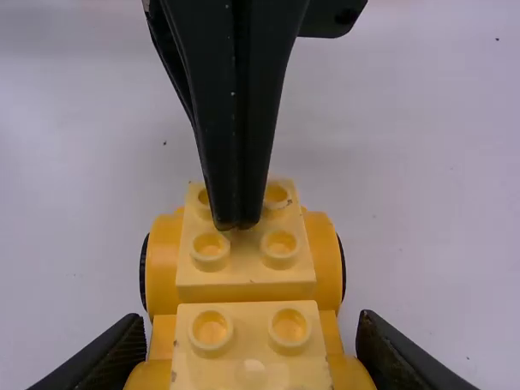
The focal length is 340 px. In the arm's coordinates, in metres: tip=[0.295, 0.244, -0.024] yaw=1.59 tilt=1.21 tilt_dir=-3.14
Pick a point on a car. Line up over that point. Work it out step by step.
Car: at (248, 265)
Spot straight below the gripper: (249, 331)
Error right in the image: about -0.001 m
Error up in the image: about 0.005 m
Image right, in the arm's axes = (cos(yaw), sin(yaw)) = (cos(1.59), sin(1.59)) = (-0.019, 1.000)
Image up, in the arm's axes = (-sin(yaw), cos(yaw)) = (-1.000, -0.019)
Move = error right * image right + error up * image up = -0.001 * (-0.019, 1.000) + 0.005 * (-1.000, -0.019) = (-0.005, -0.001) m
Target = tip + move = (0.295, 0.244) + (-0.005, -0.001) = (0.290, 0.243) m
Length of the move = sqrt((-0.005)^2 + (-0.001)^2) = 0.005 m
Lined up already (within 0.02 m)? 0.005 < 0.02, so yes
